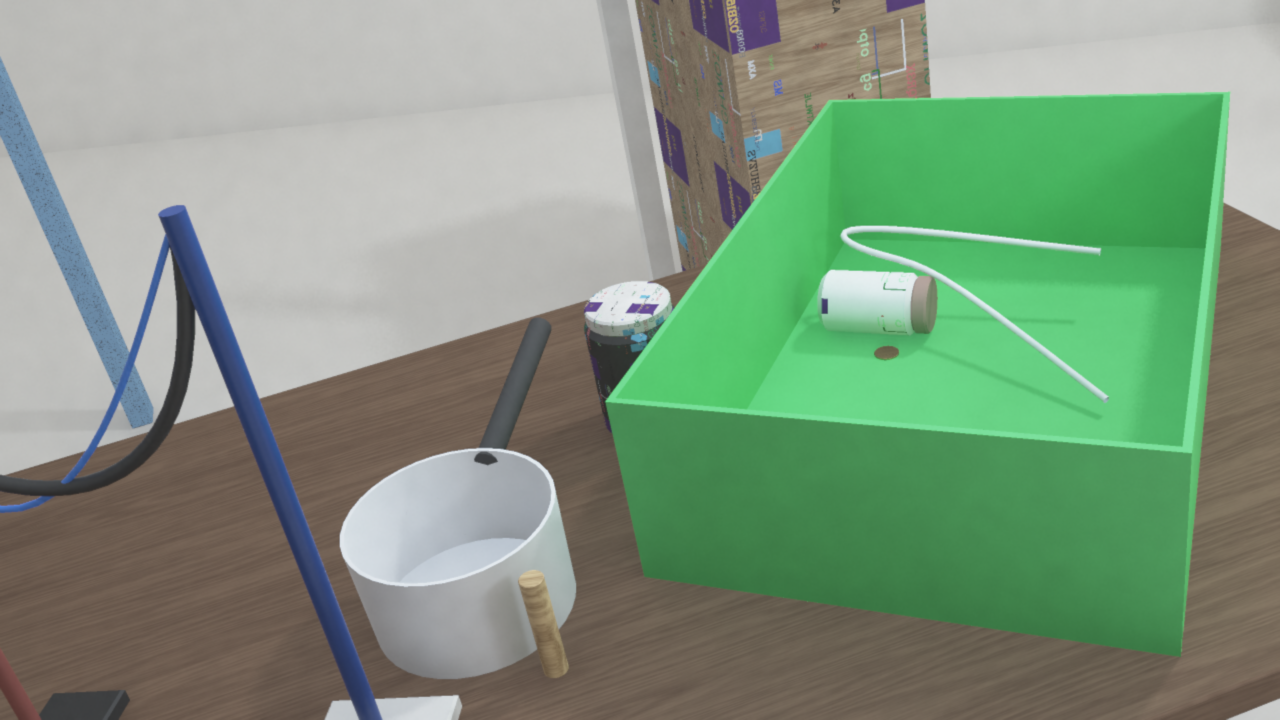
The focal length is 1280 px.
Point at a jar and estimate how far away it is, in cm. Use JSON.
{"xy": [877, 302], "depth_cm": 124.9}
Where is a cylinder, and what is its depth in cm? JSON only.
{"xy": [543, 623], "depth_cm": 92.6}
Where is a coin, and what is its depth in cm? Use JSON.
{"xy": [886, 352], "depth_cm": 125.2}
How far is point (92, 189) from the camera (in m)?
4.40
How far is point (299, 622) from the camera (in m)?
1.06
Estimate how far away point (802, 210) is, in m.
1.33
